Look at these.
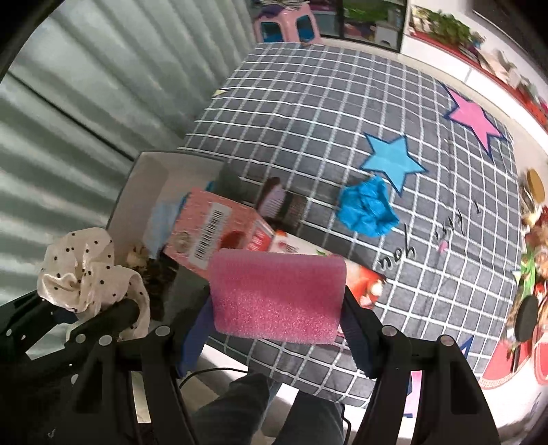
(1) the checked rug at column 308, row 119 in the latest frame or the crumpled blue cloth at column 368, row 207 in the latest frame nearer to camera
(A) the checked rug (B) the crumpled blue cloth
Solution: B
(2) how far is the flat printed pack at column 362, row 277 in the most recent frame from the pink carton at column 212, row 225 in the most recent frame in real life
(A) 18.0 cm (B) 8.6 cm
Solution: A
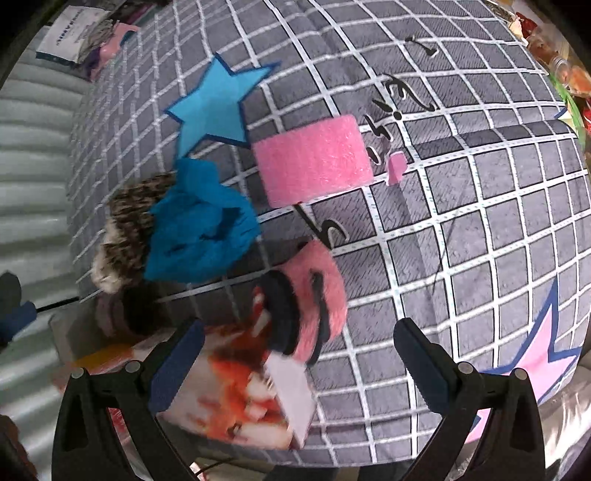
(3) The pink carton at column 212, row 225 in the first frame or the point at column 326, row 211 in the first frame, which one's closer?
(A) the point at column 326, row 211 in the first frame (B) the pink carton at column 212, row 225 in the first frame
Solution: B
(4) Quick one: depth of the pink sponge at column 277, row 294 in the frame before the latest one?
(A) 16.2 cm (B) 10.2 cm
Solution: B
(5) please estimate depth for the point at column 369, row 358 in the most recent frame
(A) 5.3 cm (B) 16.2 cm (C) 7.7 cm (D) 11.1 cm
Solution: B
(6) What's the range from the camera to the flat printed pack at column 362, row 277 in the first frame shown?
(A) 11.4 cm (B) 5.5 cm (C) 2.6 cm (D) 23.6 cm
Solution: D
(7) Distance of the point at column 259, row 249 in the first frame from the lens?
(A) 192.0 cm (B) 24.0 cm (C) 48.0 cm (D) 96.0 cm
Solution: B
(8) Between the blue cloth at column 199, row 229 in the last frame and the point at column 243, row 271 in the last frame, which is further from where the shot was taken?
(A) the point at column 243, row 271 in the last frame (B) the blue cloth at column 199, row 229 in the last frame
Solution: A
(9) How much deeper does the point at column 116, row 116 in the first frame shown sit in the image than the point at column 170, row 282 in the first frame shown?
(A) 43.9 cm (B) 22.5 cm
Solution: B
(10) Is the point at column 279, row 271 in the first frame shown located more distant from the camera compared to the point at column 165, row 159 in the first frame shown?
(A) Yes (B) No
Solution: B
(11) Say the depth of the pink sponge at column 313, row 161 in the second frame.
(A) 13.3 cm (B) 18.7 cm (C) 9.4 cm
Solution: A
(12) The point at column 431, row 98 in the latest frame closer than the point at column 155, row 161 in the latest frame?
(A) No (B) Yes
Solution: B
